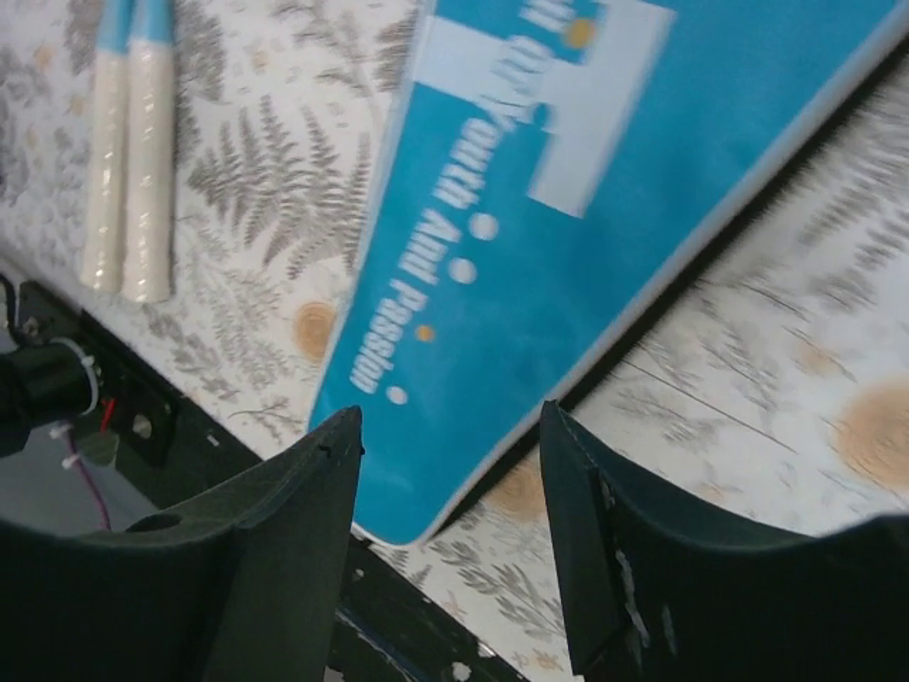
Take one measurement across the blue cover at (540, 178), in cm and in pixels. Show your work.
True size ≈ 15.2 cm
Edges: (412, 56), (658, 292)
Size in the image = √((658 - 412)² + (292 - 56)²) = 341 px
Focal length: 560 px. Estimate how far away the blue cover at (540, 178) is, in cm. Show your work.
Distance from the camera = focal length · true size / size in the image = 560 · 15.2 / 341 = 25.0 cm
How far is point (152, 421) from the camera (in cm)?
43.7
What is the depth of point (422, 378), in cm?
28.9
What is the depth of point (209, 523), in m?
0.072
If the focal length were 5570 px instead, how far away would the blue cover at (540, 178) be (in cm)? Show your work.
Distance from the camera = focal length · true size / size in the image = 5570 · 15.2 / 341 = 248.3 cm
